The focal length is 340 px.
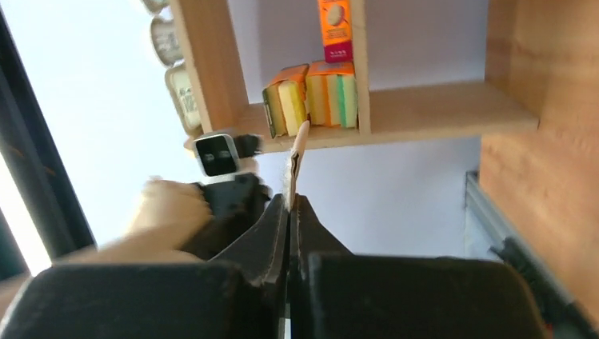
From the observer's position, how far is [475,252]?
27.37 inches

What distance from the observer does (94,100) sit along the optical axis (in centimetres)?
73.3

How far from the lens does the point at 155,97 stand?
0.713m

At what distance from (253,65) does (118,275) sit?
68.9 cm

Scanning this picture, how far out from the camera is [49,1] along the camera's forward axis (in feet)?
2.159

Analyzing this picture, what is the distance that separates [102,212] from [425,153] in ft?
2.595

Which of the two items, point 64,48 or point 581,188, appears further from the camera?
point 64,48

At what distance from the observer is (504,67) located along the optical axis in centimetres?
50.8

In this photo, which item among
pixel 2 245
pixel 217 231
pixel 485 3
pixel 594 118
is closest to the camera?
pixel 217 231

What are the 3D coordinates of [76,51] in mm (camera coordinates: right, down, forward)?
(-468, -247, 693)

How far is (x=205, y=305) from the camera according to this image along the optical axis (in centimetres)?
3.2

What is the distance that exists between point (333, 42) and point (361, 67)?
9.9 centimetres

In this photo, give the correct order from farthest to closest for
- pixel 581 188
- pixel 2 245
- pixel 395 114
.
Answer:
pixel 2 245 → pixel 395 114 → pixel 581 188

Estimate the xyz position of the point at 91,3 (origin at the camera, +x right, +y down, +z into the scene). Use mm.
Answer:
(-410, -327, 651)

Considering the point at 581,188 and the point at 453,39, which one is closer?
the point at 581,188

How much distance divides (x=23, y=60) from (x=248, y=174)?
729 millimetres

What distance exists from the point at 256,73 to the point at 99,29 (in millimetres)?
329

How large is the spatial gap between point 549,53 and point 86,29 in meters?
0.784

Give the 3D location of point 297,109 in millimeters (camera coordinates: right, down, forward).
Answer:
(-4, -80, 457)

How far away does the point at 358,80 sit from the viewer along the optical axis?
0.423 metres

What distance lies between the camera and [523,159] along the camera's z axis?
1.553 feet

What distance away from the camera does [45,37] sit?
687 mm

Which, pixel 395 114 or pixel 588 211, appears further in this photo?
pixel 395 114
